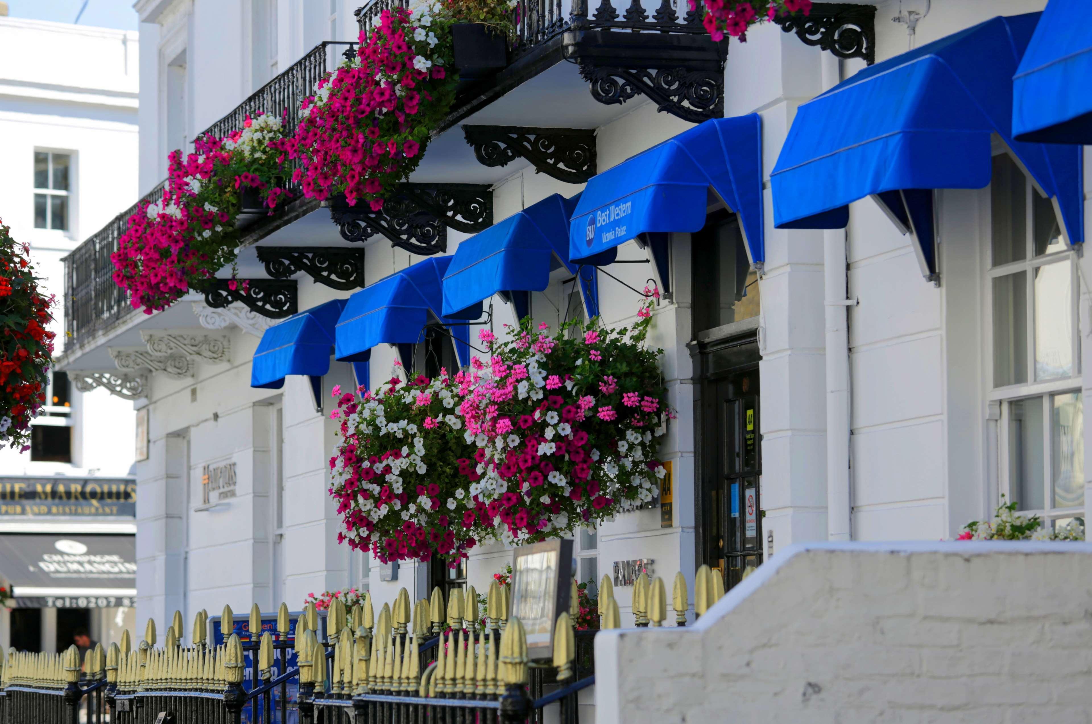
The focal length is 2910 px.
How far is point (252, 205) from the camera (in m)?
23.516
